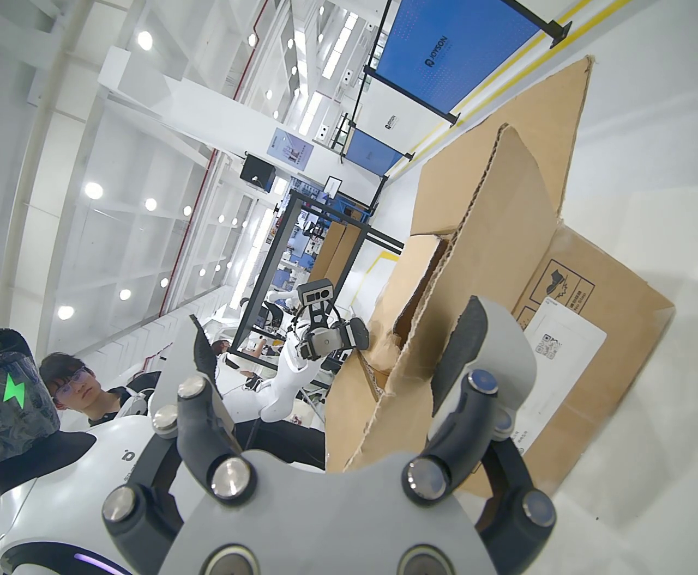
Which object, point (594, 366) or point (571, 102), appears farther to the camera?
point (594, 366)

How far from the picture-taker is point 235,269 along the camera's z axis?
6.573 m

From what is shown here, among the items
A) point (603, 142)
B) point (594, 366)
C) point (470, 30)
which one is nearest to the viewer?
point (594, 366)

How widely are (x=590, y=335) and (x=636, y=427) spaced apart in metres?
0.098

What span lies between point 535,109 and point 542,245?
0.389ft

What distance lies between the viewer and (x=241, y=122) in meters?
3.701

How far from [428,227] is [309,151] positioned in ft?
12.888

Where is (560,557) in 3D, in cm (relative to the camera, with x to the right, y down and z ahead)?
(19.9, 24.5, 22.2)

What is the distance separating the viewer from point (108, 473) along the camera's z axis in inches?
15.63

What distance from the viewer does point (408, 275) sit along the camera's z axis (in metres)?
0.405

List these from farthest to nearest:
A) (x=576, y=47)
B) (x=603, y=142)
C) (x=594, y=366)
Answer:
(x=576, y=47) → (x=603, y=142) → (x=594, y=366)

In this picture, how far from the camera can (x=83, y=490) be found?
362 millimetres

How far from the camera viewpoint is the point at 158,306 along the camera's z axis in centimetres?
557.6

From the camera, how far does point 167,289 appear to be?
5.558 meters

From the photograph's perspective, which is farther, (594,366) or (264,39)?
(264,39)

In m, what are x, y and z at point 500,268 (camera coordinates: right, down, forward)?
(0.092, -0.012, 0.156)

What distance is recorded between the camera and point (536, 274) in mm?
191

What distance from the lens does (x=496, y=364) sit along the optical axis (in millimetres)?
79

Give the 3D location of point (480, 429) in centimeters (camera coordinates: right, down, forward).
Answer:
(3.4, 3.6, 6.7)

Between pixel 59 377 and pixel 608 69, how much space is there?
259.9cm

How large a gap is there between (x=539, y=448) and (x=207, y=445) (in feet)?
0.949

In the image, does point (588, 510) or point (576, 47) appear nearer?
point (588, 510)

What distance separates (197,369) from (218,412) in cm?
2.0
